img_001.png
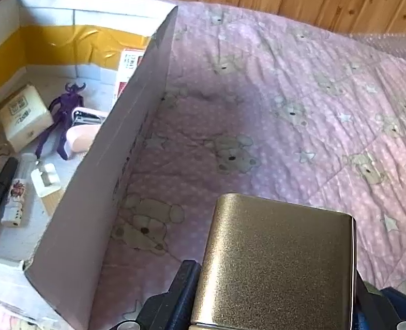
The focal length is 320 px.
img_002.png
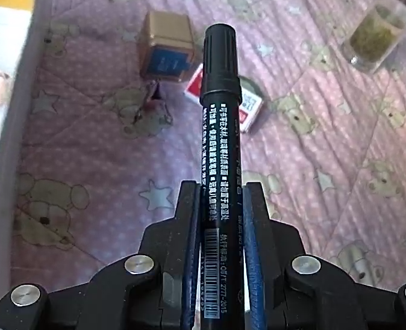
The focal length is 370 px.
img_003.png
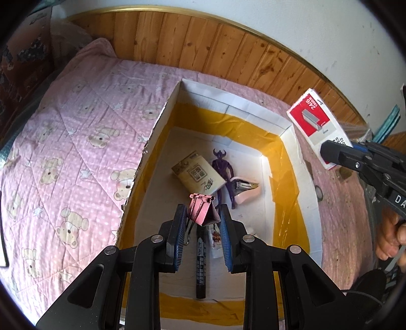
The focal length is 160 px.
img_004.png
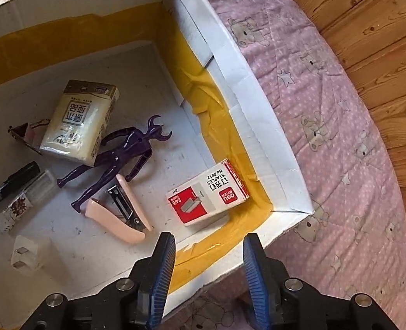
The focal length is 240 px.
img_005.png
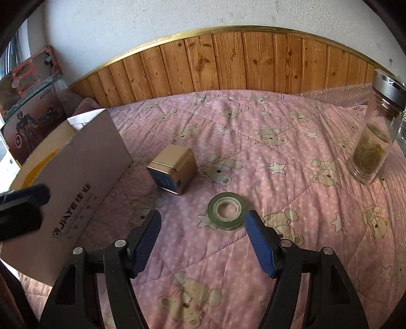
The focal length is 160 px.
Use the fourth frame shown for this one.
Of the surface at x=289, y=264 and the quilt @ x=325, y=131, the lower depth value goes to the surface at x=289, y=264.
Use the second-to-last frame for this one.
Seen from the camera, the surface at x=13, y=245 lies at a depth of 170 mm.
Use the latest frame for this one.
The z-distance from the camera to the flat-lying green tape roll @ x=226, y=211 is 184 mm.
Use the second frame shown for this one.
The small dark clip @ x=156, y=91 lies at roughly 350 mm from the camera.
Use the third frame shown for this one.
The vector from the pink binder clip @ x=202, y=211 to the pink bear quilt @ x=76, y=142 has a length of 294 mm.
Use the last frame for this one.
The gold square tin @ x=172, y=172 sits 188 mm from the camera.
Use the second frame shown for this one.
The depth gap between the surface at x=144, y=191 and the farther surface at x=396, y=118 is 176 mm.
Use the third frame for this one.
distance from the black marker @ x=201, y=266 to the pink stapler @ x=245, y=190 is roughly 146 mm
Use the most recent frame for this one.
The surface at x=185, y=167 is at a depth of 202 mm.
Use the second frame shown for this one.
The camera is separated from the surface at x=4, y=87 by 271 mm.
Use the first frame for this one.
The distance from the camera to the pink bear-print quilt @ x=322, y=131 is 399 mm.
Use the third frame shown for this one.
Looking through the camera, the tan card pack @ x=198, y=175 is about 245 mm away.
